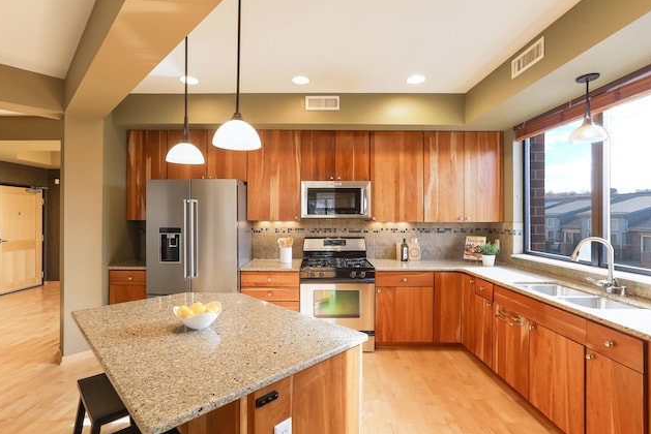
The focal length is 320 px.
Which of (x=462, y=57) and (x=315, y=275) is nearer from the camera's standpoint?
(x=462, y=57)

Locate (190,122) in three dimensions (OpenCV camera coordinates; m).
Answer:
(-1.37, -0.96, 3.30)

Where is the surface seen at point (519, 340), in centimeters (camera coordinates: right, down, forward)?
(143, 91, 239)

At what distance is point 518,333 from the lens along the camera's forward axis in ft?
7.88

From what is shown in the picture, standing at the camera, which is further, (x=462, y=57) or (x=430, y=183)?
(x=430, y=183)

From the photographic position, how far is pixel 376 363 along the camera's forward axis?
305cm

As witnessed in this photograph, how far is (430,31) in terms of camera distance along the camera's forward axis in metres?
2.21

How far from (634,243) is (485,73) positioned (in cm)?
175

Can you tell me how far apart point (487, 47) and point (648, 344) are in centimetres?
209

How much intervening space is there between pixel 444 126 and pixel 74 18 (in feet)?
10.4

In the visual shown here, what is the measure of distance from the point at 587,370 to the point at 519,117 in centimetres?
226

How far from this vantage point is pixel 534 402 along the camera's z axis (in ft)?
7.23

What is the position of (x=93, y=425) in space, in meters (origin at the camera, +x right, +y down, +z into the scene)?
(-0.98, 0.88, 1.36)

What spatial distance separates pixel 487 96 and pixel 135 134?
3626mm

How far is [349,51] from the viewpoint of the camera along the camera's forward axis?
8.11ft

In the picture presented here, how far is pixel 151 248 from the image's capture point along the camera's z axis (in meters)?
3.18

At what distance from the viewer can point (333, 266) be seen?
3.38 metres

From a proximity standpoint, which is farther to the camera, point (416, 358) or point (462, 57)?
point (416, 358)

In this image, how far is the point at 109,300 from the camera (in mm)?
3315

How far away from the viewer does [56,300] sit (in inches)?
208

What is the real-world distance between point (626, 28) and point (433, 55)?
1172 mm
